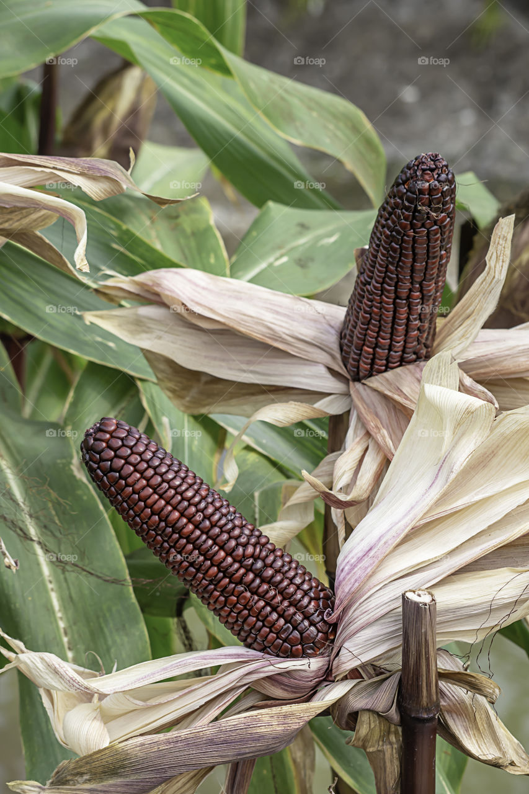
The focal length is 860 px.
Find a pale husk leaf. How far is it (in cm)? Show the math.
Location: (418, 465)
Opposite edges: (334, 613), (456, 365)
Size in the image = sqrt((456 - 334)**2 + (613 - 365)**2) = 276 px
Real size ~ 14.0 cm
Depth = focal length * real size / size in the image = 860 * 14.0 / 276 = 43.6 cm
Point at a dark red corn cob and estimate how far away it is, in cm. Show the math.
Location: (209, 544)
Opposite edges: (88, 430), (322, 649)
Size in the image = sqrt((322 - 88)**2 + (649 - 430)**2) = 320 px
Real size ~ 16.3 cm
Depth = focal length * real size / size in the image = 860 * 16.3 / 320 = 43.8 cm
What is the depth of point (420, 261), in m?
0.490
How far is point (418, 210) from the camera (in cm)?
47.1
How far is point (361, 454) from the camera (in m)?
0.503
